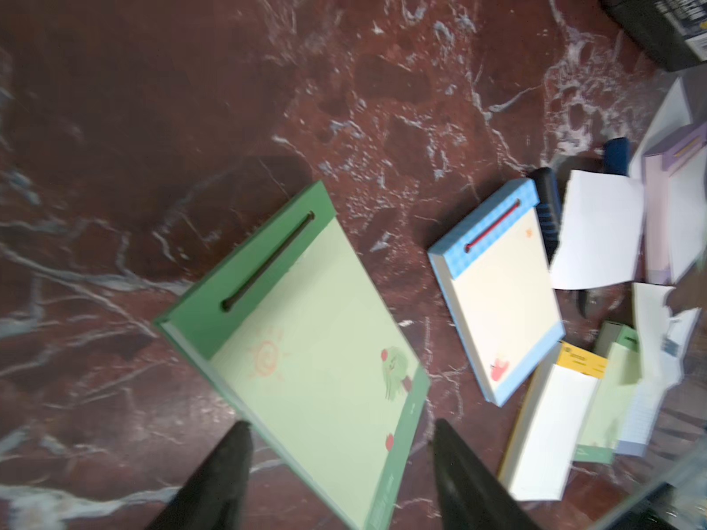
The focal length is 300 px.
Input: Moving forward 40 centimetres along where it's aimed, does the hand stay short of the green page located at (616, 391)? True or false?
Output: False.
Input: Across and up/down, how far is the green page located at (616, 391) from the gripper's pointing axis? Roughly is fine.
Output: Right: 31 centimetres, down: 18 centimetres.
